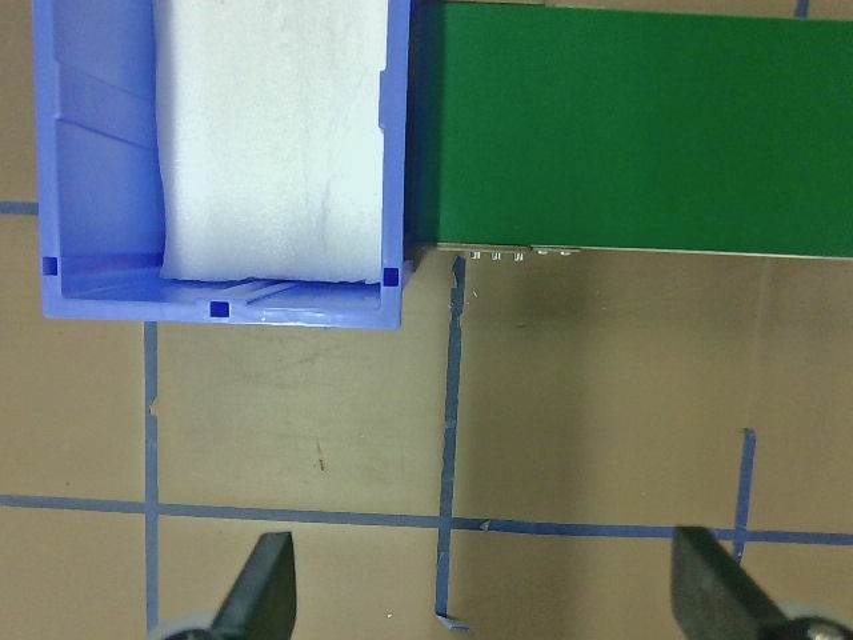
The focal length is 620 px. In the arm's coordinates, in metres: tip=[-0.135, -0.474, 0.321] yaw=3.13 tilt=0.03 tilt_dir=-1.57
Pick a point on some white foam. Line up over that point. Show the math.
White foam: at (271, 134)
Where the gripper would land: (449, 361)
Error right in the image ≈ -0.122 m
Error up in the image ≈ 0.170 m
Image right, in the arm's axes = (cos(yaw), sin(yaw)) = (cos(3.13), sin(3.13)) = (-1.000, 0.012)
Image up, in the arm's axes = (-sin(yaw), cos(yaw)) = (-0.012, -1.000)
Move = error right × image right + error up × image up = -0.122 × (-1.000, 0.012) + 0.170 × (-0.012, -1.000) = (0.120, -0.171) m
Goal = tip + move = (-0.135, -0.474) + (0.120, -0.171) = (-0.015, -0.645) m
Length of the move = √(0.120² + (-0.171)²) = 0.209 m
Lined up before the move (within 0.02 m)? 0.209 ≥ 0.02, so no
